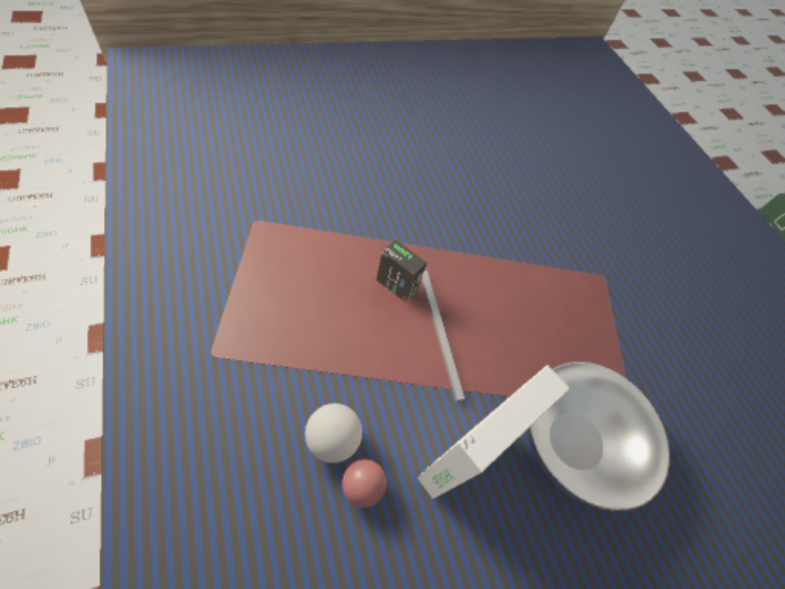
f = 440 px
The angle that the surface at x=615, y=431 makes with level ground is 32°.
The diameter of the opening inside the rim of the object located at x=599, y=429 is 150 mm.
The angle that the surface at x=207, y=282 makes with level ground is 0°.
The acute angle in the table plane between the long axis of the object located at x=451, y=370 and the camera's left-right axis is 78°.
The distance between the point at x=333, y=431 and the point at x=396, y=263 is 206 mm.
